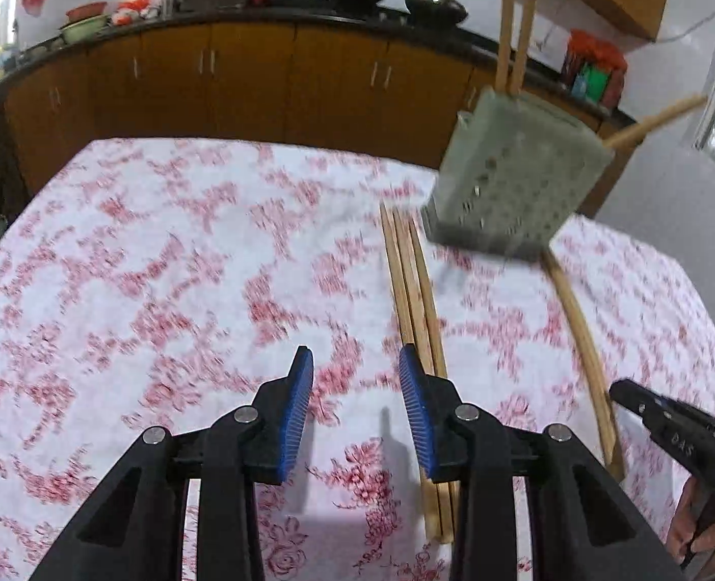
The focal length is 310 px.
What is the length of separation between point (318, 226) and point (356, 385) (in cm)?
13.9

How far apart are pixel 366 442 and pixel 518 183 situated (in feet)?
0.717

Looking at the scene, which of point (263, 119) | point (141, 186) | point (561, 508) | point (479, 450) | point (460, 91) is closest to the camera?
point (561, 508)

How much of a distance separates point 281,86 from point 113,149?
3.561ft

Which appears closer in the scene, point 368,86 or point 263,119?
point 368,86

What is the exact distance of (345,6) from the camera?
0.987m

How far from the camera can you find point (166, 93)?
1.063m

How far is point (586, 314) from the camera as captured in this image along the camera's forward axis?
0.262 metres

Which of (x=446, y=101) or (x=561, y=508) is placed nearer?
(x=561, y=508)

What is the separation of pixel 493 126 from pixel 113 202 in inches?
13.23

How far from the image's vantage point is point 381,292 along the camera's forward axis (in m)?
0.227

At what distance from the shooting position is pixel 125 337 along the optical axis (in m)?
0.159

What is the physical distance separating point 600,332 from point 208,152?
469 millimetres

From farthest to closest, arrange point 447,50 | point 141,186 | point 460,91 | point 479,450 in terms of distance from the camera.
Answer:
point 460,91 > point 447,50 > point 141,186 > point 479,450

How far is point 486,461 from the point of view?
0.204 feet

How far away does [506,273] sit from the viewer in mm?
272

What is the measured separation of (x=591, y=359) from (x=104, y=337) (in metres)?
0.376

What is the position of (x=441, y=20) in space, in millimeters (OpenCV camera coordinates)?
(393, -1248, 1019)

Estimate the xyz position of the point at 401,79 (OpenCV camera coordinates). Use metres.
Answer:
(0.189, -0.887, 1.102)

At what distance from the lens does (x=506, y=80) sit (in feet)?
0.504

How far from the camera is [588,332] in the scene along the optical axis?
0.238 m

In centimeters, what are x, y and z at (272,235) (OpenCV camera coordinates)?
(-6.8, -4.3, 24.2)

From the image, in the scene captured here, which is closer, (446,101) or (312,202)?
(312,202)
